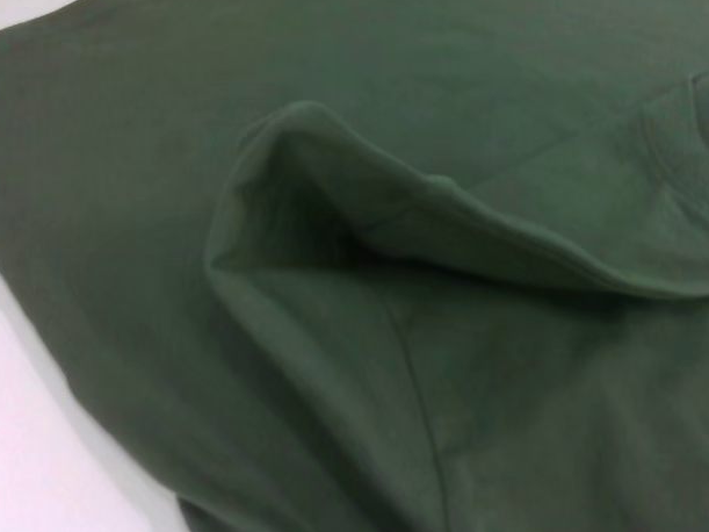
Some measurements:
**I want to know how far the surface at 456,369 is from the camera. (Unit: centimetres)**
Somewhere near 24.0 centimetres.

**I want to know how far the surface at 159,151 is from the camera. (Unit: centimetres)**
Somewhere near 31.9 centimetres.

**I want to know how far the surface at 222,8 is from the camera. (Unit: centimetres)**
Somewhere near 39.9 centimetres.

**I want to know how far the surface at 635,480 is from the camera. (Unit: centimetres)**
Somewhere near 22.5 centimetres.

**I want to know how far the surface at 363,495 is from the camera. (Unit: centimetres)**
Somewhere near 21.7 centimetres.

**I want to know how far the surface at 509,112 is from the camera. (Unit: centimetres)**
Somewhere near 34.8 centimetres.

